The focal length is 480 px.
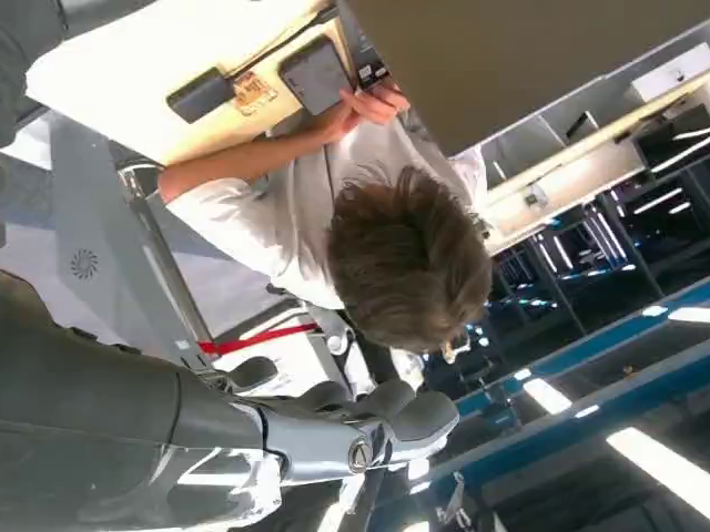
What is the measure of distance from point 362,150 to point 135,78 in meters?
0.363

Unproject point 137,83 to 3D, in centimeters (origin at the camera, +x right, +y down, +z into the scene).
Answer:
(-22.4, -18.7, 47.9)

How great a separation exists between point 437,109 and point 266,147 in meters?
0.374

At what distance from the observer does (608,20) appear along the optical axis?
378 mm

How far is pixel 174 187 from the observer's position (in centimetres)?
65.9

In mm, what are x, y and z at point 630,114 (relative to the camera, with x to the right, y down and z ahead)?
(1349, -744, 2414)

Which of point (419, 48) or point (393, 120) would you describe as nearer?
point (419, 48)

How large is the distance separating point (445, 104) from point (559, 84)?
86 mm

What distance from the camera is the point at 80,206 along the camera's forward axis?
1.440m

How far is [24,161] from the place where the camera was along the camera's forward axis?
5.328 ft

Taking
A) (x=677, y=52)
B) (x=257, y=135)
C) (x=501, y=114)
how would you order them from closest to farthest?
1. (x=501, y=114)
2. (x=257, y=135)
3. (x=677, y=52)

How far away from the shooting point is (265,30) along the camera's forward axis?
0.511 m

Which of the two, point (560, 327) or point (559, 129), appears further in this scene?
point (560, 327)

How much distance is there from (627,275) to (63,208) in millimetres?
6167

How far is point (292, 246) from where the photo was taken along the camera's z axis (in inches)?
27.41

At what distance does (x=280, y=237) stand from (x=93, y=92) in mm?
306

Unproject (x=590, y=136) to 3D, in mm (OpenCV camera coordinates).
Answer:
(1186, -654, 2478)

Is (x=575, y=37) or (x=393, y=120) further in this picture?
(x=393, y=120)

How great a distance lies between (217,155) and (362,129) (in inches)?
9.00

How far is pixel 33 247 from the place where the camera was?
7.083 ft

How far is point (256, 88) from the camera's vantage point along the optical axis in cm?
59.0

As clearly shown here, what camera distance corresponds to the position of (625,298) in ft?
19.558

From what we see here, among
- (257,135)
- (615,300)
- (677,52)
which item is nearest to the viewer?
(257,135)
